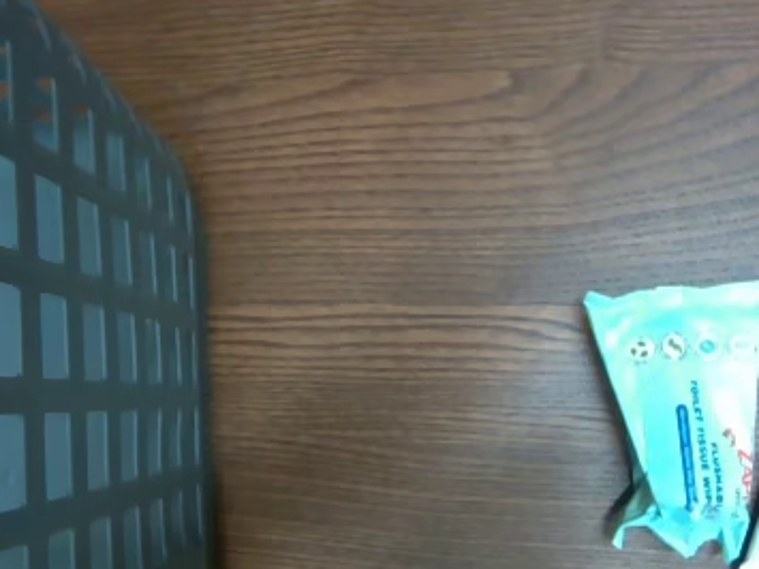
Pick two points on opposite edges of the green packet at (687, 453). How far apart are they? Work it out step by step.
Real size ≈ 12.1 cm
Edges: (677, 288), (694, 553)
Size in pixels = √((694 − 677)² + (553 − 288)²) = 266 px
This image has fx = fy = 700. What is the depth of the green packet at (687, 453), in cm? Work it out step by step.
Distance = focal length × real size / size in pixels = 700 × 12.1 / 266 = 31.8 cm
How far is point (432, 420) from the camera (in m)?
0.360
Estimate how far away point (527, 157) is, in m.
0.357
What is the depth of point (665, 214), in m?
0.345
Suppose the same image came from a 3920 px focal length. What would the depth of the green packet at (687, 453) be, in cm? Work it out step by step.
Distance = focal length × real size / size in pixels = 3920 × 12.1 / 266 = 178.3 cm
